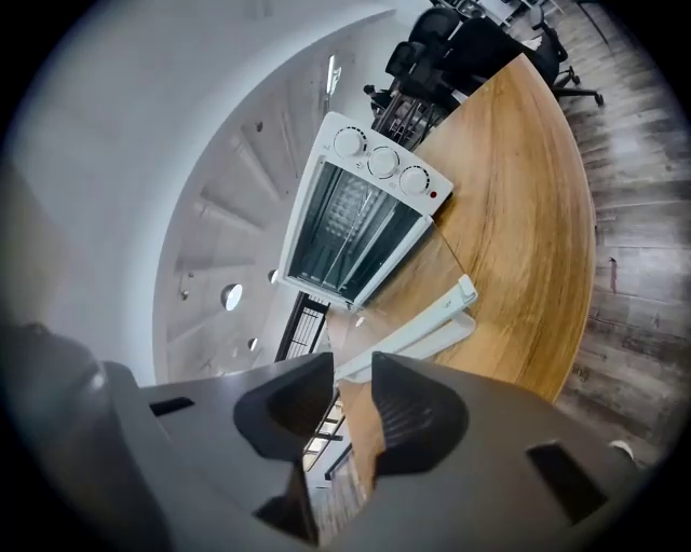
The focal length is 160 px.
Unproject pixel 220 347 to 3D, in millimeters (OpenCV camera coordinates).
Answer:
(-4474, 2554, 4557)

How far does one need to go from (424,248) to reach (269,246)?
6.488 metres

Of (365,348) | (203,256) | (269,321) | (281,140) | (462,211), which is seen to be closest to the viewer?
(462,211)

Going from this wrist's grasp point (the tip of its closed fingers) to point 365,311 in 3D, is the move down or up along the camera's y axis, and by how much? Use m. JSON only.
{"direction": "down", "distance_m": 0.051}

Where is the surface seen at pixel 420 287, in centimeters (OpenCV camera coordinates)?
(12.2, 2.3, 27.0)

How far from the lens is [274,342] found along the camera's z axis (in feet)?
19.425

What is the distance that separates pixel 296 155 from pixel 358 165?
20.284 feet

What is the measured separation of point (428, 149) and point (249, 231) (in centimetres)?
560.9

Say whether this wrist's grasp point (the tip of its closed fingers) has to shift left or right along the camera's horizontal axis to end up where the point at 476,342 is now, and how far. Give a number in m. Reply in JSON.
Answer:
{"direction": "right", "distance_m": 0.139}

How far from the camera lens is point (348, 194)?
50.0 centimetres

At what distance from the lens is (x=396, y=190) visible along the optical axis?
0.262 meters

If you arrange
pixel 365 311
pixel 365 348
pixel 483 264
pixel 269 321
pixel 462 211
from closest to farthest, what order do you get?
pixel 483 264 < pixel 462 211 < pixel 365 348 < pixel 365 311 < pixel 269 321

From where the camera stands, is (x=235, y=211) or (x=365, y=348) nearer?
(x=365, y=348)

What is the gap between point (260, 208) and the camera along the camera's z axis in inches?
187.83

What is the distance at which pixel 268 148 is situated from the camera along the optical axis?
11.057ft

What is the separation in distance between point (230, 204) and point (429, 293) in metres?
4.656

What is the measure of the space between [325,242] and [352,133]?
16.67 inches

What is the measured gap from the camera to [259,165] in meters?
3.490

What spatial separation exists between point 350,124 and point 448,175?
0.839 feet

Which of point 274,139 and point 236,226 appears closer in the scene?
point 274,139

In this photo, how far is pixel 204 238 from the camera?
9.568ft

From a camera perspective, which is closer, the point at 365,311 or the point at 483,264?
the point at 483,264

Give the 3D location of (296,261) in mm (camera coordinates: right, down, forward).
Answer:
(-149, -36, 444)

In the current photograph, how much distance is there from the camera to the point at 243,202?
377.2 centimetres

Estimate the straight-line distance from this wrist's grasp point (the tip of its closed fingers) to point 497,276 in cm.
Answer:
17.9

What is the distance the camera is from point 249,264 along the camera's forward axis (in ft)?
18.128

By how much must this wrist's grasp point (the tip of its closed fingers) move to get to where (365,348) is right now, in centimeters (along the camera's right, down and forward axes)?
(4.4, 12.2, 25.8)
